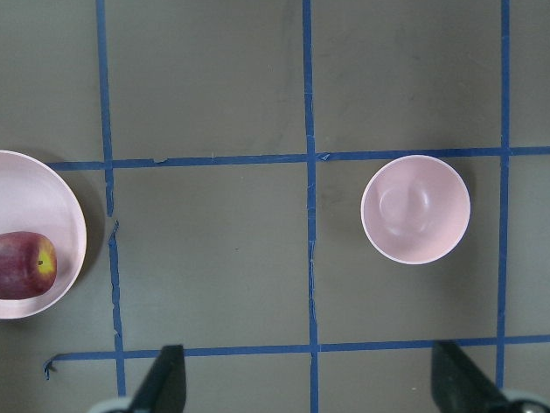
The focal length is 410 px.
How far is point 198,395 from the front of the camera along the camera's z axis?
513mm

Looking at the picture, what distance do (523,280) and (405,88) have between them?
0.280 m

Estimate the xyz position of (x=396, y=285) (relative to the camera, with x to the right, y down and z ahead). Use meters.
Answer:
(0.151, 0.098, 0.504)

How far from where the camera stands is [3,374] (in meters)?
0.508

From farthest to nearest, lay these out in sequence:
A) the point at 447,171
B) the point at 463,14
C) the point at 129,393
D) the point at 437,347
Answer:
1. the point at 129,393
2. the point at 463,14
3. the point at 447,171
4. the point at 437,347

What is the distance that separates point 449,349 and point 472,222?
0.408 m

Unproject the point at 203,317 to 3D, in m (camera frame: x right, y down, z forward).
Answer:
(-0.089, 0.137, 0.503)

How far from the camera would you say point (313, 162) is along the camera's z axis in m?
0.489

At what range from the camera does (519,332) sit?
0.511 metres

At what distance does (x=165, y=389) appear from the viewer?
12.2cm

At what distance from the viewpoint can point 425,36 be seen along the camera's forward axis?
476 mm

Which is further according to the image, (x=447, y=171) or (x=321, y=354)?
(x=321, y=354)

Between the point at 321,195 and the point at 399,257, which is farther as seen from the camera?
the point at 321,195

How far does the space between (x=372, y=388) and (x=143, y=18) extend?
530 mm

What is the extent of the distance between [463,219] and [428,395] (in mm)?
237

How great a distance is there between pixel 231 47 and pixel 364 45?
0.512 feet

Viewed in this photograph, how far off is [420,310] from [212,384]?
10.92 inches

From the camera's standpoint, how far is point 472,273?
0.504 metres

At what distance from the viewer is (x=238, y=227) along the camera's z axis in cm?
49.4

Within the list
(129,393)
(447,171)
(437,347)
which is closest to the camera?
(437,347)

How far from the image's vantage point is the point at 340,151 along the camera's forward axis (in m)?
0.488

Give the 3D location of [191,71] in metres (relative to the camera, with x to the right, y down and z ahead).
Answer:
(-0.098, -0.159, 0.477)
